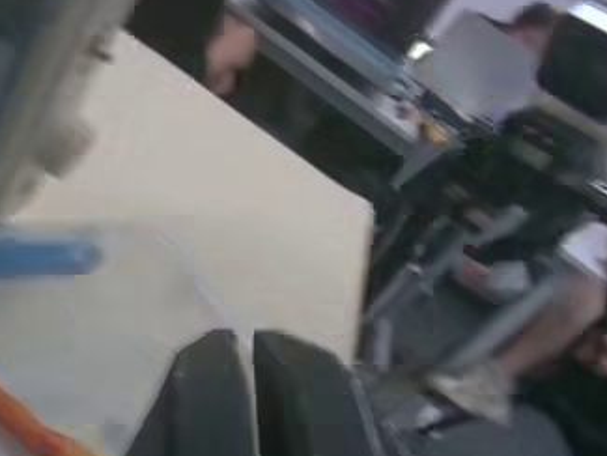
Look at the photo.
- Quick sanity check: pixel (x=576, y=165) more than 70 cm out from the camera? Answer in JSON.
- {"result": false}
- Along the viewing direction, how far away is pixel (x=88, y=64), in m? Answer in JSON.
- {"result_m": 0.346}
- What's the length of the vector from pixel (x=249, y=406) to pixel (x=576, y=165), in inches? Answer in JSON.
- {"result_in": 12.5}
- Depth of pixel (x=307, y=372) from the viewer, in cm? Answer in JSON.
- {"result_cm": 7.9}
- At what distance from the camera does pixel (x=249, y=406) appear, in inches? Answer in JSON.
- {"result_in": 2.9}
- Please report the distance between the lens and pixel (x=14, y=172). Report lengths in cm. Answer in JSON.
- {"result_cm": 36.0}
